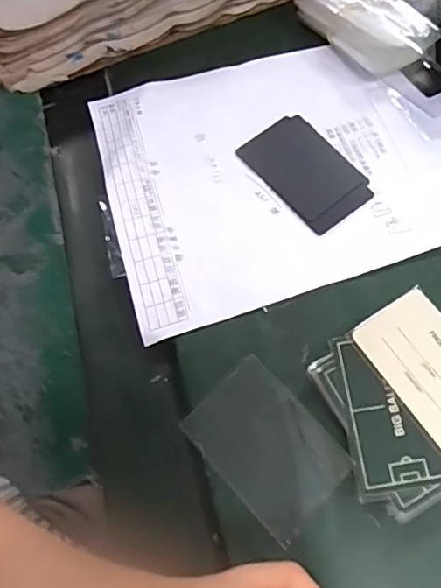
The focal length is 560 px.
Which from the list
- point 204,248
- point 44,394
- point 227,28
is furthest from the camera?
point 44,394

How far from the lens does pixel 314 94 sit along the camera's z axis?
418 millimetres

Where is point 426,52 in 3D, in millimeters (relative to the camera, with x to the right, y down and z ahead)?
(168, -198, 425)

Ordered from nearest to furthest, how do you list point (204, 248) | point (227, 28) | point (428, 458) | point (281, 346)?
point (428, 458)
point (281, 346)
point (204, 248)
point (227, 28)

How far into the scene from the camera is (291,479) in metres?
0.317

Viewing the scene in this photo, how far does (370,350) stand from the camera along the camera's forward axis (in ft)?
1.051

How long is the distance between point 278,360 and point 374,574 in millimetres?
120

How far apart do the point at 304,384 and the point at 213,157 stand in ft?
0.585

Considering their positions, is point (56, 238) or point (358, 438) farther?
point (56, 238)

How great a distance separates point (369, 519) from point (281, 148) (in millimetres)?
251

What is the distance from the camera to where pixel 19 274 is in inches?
50.95

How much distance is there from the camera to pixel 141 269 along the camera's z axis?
1.232 feet

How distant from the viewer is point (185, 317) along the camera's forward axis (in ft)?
1.186

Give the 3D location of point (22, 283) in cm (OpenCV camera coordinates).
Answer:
(-42.4, -2.8, 128.8)

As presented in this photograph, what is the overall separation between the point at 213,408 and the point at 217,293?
2.84 inches

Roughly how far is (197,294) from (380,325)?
117mm

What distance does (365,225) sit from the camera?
1.225 ft

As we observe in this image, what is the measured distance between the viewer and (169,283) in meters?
0.373

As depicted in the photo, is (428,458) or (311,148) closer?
(428,458)

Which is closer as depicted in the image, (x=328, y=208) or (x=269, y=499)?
(x=269, y=499)

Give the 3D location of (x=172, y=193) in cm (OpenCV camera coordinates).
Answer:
(-3.3, -7.1, 39.6)

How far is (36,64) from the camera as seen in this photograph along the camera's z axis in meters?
0.433

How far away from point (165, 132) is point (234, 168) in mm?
60
